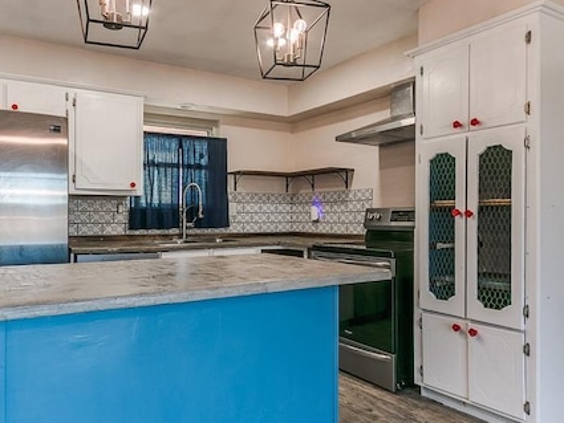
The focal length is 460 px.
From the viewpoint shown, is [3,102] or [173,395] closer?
[173,395]

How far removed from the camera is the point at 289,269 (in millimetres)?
2067

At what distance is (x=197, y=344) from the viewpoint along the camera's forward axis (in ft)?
5.86

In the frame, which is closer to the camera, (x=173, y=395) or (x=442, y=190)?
(x=173, y=395)

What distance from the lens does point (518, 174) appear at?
267 centimetres

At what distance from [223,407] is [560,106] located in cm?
238

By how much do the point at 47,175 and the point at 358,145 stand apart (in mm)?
2794

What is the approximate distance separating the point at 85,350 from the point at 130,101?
289 centimetres

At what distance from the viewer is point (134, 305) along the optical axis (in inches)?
56.6

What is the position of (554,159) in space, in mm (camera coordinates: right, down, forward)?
(1463, -282, 2663)

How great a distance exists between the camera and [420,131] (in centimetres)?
322

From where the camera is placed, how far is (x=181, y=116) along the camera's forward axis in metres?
4.73

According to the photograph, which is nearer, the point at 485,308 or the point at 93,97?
the point at 485,308

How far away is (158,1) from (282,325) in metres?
2.32

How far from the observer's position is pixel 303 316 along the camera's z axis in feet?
6.85

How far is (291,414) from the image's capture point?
2.07m

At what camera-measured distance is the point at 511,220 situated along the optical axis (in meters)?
2.71

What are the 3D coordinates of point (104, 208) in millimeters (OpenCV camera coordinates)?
(-1662, -24, 4154)

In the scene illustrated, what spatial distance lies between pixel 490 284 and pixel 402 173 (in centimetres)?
151

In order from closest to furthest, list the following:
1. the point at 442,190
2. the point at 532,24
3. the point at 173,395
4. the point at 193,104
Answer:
the point at 173,395
the point at 532,24
the point at 442,190
the point at 193,104

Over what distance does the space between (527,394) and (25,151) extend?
335 cm

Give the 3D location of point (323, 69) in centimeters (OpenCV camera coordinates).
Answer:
(39, -138, 453)

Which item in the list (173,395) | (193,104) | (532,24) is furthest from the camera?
(193,104)
